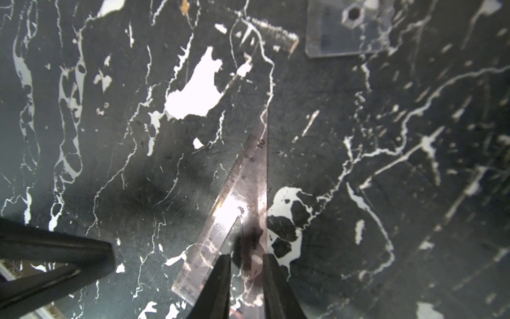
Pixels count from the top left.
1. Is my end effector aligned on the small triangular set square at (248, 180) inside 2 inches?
yes
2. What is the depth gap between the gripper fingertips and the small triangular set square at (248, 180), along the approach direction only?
Approx. 0.7 inches.
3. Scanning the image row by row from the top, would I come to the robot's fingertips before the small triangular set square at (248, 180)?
No.
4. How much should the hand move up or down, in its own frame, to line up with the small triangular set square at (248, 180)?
1.5 inches up.
